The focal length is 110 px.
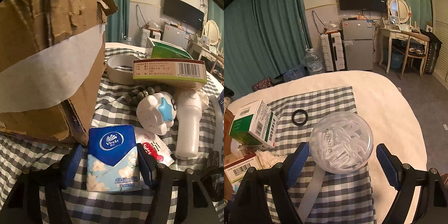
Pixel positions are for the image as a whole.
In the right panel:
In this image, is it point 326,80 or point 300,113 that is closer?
point 300,113

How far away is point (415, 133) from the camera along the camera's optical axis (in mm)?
155

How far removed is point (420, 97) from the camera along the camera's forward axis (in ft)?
3.274

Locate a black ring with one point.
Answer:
[300, 117]

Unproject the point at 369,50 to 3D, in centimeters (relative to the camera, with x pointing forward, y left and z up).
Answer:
(122.1, -44.2, 83.5)

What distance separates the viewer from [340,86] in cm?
26.0

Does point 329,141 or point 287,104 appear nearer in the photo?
point 329,141

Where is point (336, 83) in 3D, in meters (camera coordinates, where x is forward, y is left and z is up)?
(0.274, -0.002, 0.075)

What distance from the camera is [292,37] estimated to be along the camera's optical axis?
4.513ft

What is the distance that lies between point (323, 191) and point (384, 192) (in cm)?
8.9

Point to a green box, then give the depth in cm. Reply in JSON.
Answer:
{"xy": [253, 127], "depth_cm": 13.8}

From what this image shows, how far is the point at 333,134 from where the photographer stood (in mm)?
104

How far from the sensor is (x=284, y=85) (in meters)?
0.334

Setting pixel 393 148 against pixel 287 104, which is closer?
pixel 393 148

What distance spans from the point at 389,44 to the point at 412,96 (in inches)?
29.56

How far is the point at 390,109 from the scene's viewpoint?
196 mm

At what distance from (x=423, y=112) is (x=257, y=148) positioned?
130.6 centimetres

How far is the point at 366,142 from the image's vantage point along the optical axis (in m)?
0.097

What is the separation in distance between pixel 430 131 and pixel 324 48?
5.075ft
